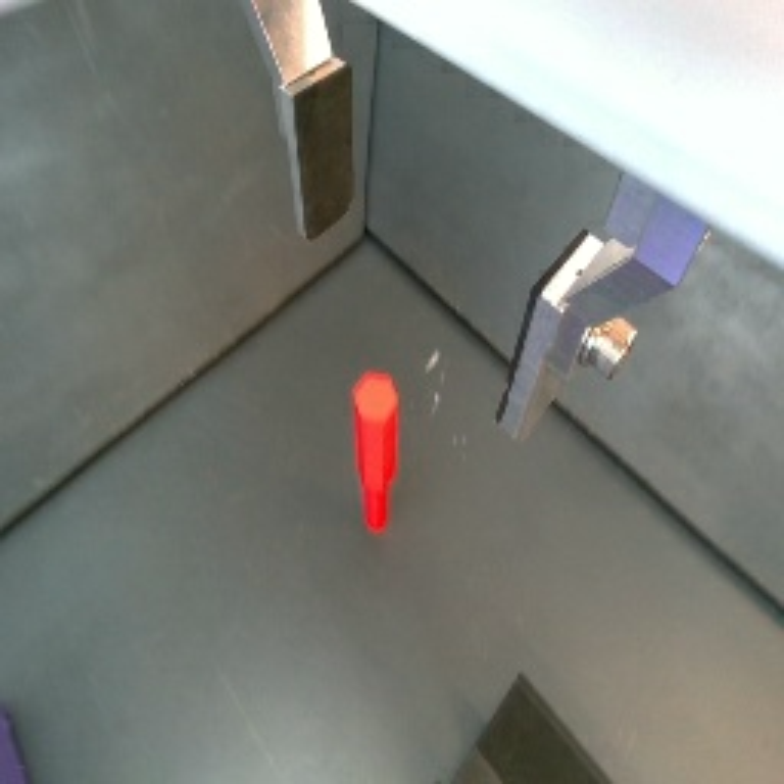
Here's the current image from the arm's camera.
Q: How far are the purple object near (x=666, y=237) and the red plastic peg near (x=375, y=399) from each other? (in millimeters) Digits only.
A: 161
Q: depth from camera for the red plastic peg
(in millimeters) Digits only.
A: 238
